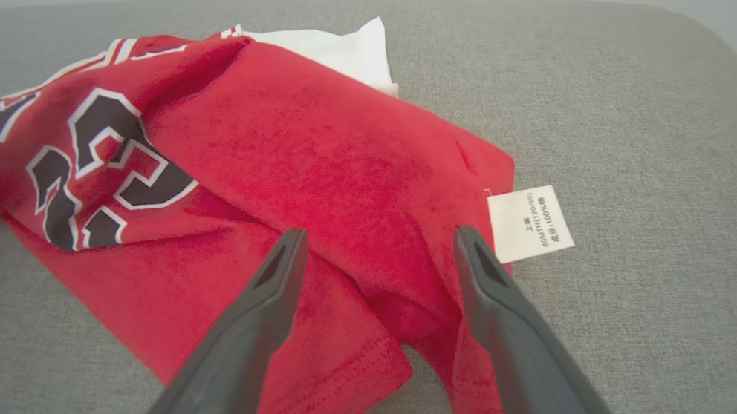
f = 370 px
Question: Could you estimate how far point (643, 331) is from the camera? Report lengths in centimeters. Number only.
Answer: 15.9

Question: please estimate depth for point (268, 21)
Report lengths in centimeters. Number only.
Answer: 34.0

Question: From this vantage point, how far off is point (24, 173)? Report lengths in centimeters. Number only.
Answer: 18.5

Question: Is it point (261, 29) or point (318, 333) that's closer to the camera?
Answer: point (318, 333)

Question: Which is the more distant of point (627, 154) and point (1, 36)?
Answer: point (1, 36)

